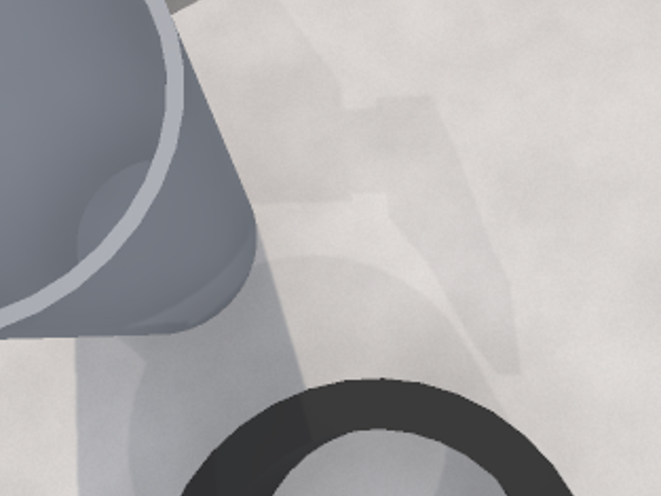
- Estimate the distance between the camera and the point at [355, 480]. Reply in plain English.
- The point at [355, 480] has a depth from the camera of 207 mm.
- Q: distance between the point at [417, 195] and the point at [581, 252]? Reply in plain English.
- From the point at [417, 195] to the point at [581, 252] it is 52 mm.
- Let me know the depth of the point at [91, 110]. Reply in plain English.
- The point at [91, 110] appears at a camera distance of 206 mm.
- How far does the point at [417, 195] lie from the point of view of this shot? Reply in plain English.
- The distance between the camera and the point at [417, 195] comes out to 223 mm.
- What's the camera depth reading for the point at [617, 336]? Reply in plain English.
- From the viewpoint of this photo, the point at [617, 336] is 205 mm away.
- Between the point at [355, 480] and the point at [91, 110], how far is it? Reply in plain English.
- The real-world distance between the point at [91, 110] and the point at [355, 480] is approximately 124 mm.
